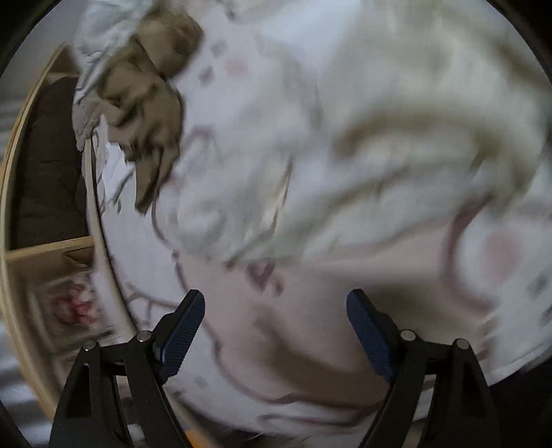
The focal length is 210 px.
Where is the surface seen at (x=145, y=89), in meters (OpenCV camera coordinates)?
(-0.154, -0.176, 0.174)

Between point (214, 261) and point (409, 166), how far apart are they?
0.598ft

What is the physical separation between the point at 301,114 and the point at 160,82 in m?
0.194

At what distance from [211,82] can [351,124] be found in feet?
0.603

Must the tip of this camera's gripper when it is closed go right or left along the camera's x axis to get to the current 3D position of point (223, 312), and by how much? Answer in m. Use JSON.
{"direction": "left", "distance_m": 0.049}

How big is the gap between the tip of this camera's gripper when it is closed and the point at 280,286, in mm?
34

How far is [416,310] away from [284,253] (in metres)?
0.107

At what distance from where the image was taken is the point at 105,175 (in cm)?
31.1

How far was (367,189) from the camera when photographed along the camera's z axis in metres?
0.128

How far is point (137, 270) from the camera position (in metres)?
0.290

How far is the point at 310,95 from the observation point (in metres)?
0.143

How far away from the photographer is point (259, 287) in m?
0.174

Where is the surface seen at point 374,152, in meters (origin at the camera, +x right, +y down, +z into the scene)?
(0.067, -0.056, 0.123)

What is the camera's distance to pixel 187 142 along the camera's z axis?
0.215m

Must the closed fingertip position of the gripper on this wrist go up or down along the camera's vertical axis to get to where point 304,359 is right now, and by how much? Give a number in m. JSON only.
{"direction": "down", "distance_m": 0.072}

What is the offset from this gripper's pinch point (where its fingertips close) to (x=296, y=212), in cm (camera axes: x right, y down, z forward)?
(1.7, -5.2, 2.3)

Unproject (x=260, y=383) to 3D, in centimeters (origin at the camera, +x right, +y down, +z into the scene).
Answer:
(-1.3, 15.8, 18.8)

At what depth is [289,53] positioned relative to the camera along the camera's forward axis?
14.8 centimetres

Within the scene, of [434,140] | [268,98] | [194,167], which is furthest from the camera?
[194,167]

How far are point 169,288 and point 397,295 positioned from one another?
0.252 meters

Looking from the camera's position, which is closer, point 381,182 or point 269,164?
point 381,182

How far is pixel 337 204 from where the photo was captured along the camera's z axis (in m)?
0.139

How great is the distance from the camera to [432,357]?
56 millimetres

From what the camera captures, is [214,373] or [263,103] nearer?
[263,103]

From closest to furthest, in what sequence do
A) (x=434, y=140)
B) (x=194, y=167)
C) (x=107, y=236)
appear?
(x=434, y=140)
(x=194, y=167)
(x=107, y=236)

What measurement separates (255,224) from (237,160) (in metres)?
0.061
